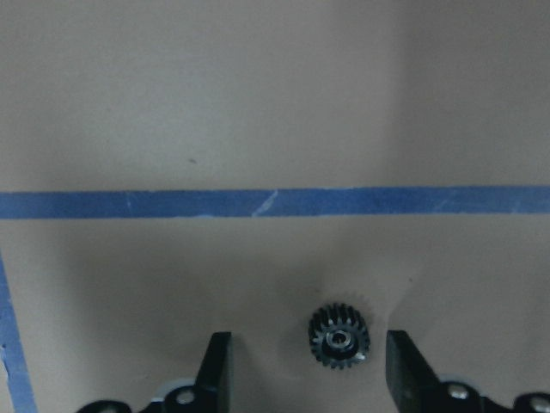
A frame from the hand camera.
Q: Report the horizontal and vertical correction that brings the gripper in line with the small dark bearing gear.
A: The offset is 10 millimeters to the right and 13 millimeters up.
